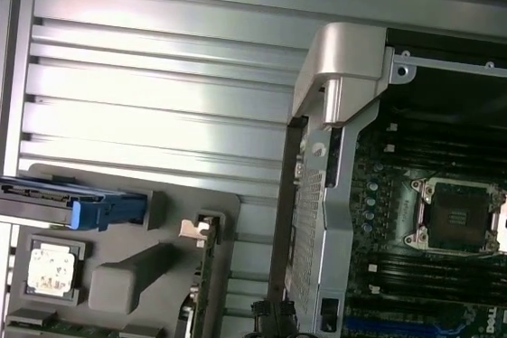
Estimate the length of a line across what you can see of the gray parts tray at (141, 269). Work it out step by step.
True size ≈ 21.4 cm
Edges: (17, 250), (226, 282)
Size in the image = √((226 - 17)² + (282 - 250)²) = 211 px
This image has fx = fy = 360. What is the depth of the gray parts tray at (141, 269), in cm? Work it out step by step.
Distance from the camera = focal length · true size / size in the image = 360 · 21.4 / 211 = 36.5 cm
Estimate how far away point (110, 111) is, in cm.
36.7
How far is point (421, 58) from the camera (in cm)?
20.4
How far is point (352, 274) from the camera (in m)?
0.355
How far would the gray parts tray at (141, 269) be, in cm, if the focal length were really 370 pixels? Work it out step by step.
Distance from the camera = focal length · true size / size in the image = 370 · 21.4 / 211 = 37.5 cm
